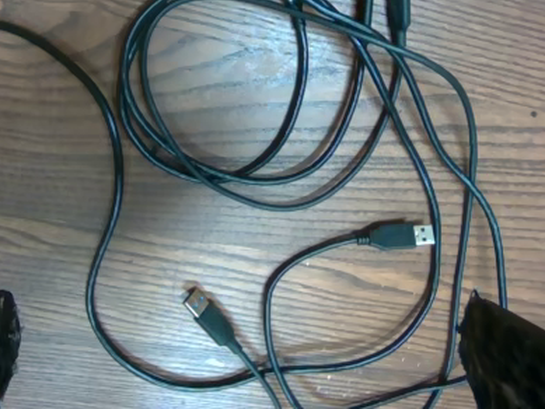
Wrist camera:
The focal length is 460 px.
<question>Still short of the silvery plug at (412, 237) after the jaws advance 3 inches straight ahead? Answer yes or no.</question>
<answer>Yes.</answer>
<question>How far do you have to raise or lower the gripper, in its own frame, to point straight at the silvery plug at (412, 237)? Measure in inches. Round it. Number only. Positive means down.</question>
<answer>4</answer>
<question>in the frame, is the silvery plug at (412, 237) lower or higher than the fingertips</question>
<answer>Higher.</answer>
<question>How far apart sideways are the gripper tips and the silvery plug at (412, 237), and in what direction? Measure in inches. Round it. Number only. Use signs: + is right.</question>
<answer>4</answer>
